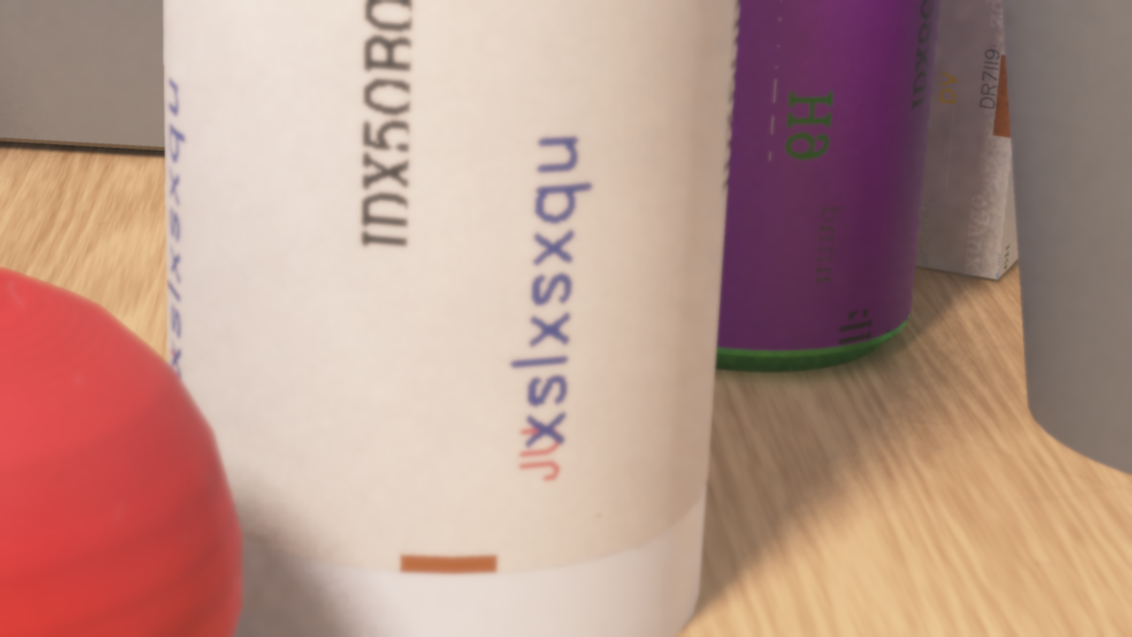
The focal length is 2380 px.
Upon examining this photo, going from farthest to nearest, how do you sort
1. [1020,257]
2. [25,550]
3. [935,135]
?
[935,135], [1020,257], [25,550]

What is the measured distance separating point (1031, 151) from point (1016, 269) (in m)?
0.091

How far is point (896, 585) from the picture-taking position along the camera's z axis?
292 millimetres

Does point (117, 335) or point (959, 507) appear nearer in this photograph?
point (117, 335)

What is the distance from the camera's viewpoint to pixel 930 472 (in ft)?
1.073

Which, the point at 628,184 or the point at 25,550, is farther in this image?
the point at 628,184

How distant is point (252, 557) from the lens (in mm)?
261

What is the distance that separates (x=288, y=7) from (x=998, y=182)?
0.636 ft

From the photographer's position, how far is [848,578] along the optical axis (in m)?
0.294

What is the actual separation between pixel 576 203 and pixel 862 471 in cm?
9.7

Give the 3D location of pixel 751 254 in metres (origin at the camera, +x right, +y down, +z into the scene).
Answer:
(0.027, -0.009, 0.352)

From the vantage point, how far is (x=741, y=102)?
34.4cm

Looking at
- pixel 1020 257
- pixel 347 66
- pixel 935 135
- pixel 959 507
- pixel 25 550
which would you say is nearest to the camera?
pixel 25 550

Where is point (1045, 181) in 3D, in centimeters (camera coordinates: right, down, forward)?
(6.6, -1.9, 32.6)

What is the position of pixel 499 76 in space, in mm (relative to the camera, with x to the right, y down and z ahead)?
(-7, -24, 238)

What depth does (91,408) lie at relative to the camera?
0.669 ft

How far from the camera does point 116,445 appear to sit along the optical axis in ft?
0.668

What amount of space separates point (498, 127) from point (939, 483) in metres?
0.110

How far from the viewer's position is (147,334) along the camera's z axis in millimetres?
366

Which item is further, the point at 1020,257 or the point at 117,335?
the point at 1020,257

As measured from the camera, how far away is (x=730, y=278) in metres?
0.353

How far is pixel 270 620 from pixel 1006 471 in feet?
0.379

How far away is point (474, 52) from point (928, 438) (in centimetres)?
12.7
